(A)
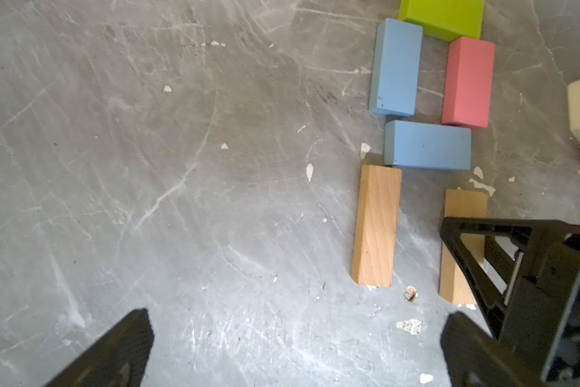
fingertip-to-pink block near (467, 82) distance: 206 millimeters
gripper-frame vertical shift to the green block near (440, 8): 80 millimeters up
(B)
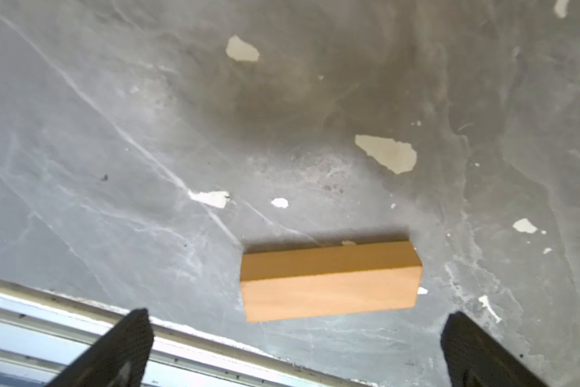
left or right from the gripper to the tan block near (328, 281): right
